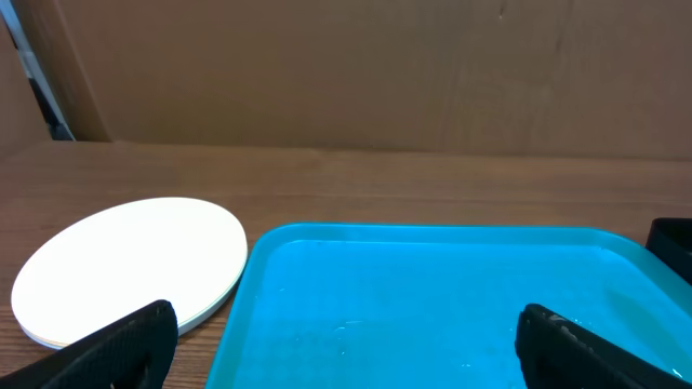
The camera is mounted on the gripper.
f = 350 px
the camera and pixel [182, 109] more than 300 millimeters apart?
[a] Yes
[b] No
[a] Yes

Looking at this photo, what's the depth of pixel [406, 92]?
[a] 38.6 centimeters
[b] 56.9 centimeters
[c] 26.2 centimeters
[b] 56.9 centimeters

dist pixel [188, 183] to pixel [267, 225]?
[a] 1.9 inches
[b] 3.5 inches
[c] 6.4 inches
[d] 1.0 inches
[c] 6.4 inches

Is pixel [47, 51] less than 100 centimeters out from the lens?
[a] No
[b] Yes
[b] Yes

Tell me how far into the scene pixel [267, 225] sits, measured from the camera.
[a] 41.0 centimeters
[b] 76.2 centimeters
[a] 41.0 centimeters

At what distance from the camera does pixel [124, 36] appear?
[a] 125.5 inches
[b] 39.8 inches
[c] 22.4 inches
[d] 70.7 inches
[c] 22.4 inches

